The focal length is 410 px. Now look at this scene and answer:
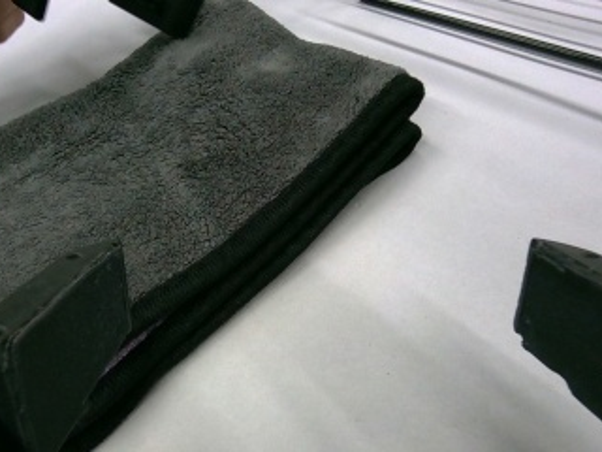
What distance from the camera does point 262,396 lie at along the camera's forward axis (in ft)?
0.414

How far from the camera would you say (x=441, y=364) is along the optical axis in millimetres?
123

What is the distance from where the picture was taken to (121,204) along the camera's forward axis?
0.509 ft

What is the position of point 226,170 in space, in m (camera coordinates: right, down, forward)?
(-0.029, -0.021, 0.157)

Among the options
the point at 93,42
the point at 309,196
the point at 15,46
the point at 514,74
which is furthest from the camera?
the point at 15,46

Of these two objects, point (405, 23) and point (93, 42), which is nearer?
point (405, 23)

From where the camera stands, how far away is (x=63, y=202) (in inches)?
6.39

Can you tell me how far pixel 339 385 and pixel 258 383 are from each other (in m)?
0.025

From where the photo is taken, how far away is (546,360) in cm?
8.5

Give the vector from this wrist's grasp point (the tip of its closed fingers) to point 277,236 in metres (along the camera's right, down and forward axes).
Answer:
(-0.012, -0.003, 0.033)

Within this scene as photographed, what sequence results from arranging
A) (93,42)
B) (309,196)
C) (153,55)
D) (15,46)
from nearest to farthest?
(309,196), (153,55), (93,42), (15,46)

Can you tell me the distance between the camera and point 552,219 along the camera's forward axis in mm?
143

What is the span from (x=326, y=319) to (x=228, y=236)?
4.3 cm

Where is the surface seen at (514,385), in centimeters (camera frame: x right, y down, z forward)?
(6.0, 4.4, 11.6)

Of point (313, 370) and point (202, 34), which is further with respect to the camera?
point (202, 34)

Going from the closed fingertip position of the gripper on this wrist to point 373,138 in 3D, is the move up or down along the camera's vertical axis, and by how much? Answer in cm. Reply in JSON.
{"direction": "up", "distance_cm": 3.9}

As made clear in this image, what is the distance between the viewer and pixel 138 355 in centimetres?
12.8

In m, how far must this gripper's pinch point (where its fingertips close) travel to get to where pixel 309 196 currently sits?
0.039

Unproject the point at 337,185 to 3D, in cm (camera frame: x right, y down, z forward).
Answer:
(1.3, -1.5, 15.3)

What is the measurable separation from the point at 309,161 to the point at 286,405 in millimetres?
83

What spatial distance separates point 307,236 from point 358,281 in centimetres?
2.5

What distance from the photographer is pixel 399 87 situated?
0.512 feet

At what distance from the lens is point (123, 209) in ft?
0.503

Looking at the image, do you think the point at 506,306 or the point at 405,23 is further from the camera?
the point at 405,23

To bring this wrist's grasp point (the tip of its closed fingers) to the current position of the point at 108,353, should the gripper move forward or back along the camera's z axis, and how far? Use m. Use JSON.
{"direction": "back", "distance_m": 0.033}

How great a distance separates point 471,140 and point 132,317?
14.5 centimetres

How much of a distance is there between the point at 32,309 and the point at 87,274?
0.044 ft
